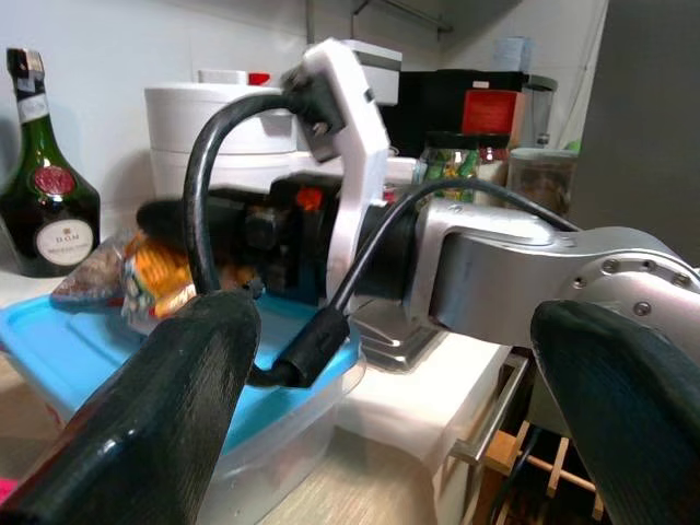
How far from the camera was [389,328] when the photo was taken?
1.307 feet

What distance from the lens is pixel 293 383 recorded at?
0.144 meters

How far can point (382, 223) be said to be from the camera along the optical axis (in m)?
0.179

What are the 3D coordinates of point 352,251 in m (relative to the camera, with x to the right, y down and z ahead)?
(-0.001, -0.006, 0.179)

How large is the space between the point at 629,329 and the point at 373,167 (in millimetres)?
122

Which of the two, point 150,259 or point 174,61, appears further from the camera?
point 174,61

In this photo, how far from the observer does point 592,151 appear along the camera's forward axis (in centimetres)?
46.0

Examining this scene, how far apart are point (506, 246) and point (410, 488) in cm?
15.7

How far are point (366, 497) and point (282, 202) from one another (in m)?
0.164

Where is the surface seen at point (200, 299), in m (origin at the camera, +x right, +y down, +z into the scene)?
(-0.030, 0.006, 0.086)

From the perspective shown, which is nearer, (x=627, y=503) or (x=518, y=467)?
(x=627, y=503)

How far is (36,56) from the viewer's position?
0.460 m

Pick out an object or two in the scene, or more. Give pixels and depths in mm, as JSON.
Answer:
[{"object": "smooth light-blue lid", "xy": [67, 351], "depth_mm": 218}]

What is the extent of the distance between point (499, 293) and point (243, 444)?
11.7cm

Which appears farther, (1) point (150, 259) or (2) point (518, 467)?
(2) point (518, 467)

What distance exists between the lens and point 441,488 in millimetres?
410

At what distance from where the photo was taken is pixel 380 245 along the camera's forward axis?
18.5 cm

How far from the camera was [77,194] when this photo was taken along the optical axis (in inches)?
19.78
